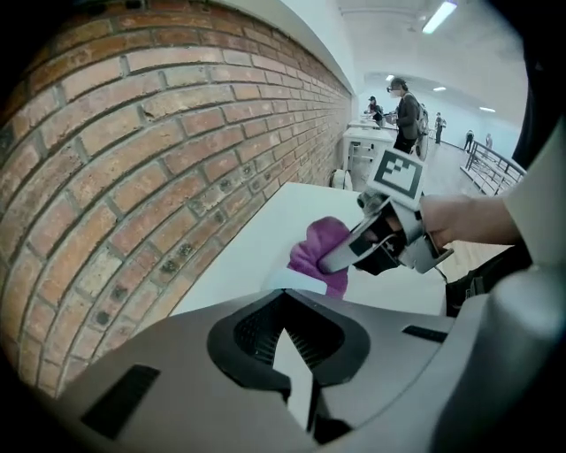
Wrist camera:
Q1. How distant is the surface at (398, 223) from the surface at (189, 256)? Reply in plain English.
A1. 41.1 centimetres or so.

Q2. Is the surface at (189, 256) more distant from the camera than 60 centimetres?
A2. No

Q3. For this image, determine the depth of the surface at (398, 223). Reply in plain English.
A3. Maybe 12.7 centimetres.

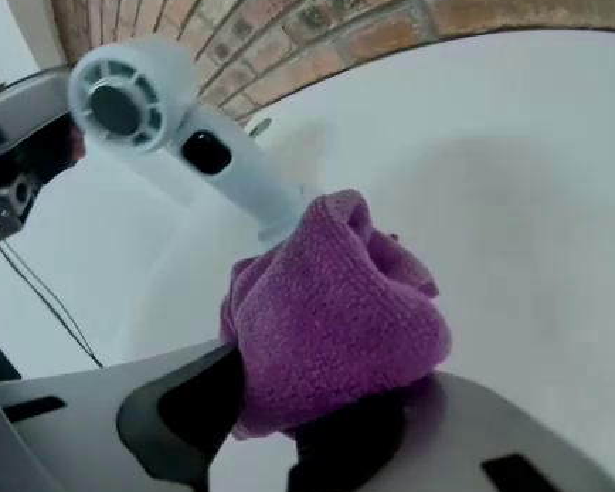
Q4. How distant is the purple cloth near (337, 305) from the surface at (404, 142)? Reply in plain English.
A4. 16.9 centimetres or so.

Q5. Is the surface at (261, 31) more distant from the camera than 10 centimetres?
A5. Yes

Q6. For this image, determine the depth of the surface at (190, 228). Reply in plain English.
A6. Maybe 38.9 centimetres.

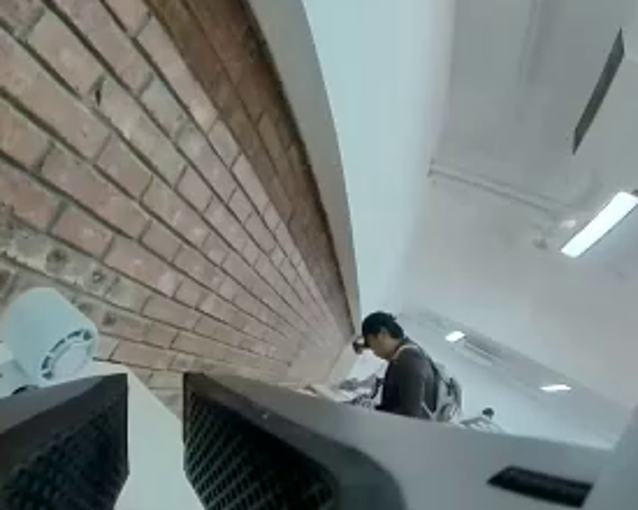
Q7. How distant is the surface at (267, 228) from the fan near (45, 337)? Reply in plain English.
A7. 82.0 centimetres or so.

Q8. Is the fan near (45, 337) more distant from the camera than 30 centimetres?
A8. No

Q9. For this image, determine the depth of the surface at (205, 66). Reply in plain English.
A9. Maybe 52.8 centimetres.

